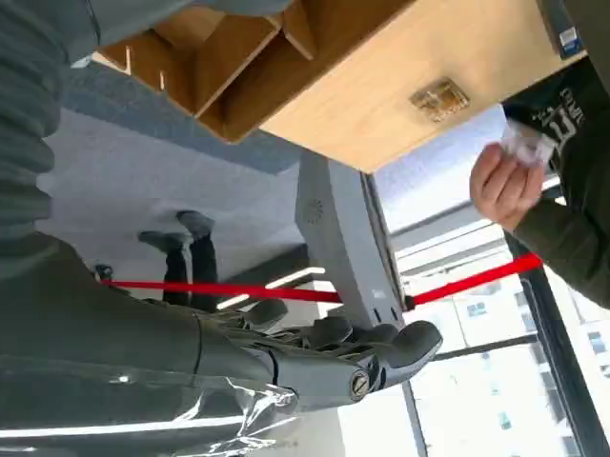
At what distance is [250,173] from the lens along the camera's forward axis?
7.388 feet

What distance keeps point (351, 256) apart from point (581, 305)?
2.413 meters

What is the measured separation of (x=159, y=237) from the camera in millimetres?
2828

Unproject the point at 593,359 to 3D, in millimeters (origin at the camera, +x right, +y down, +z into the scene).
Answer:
(2009, 915, 2722)

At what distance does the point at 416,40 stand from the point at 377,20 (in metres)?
0.246

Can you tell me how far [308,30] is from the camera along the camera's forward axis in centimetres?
26.8

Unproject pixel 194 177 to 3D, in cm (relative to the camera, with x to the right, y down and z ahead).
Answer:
(-56.3, -26.3, 216.6)

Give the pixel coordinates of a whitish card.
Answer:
(526,146)

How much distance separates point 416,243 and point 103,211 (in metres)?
2.499

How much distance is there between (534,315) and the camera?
295.9cm

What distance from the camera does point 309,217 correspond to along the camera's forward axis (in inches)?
59.00

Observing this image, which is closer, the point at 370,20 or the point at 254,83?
the point at 370,20

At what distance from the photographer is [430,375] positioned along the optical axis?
354.9cm

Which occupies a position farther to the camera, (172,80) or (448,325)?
(448,325)

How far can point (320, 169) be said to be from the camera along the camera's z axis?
149.0 centimetres

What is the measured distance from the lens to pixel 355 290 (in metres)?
1.307

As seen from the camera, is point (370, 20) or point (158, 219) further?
point (158, 219)

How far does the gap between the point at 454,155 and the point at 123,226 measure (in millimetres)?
2069
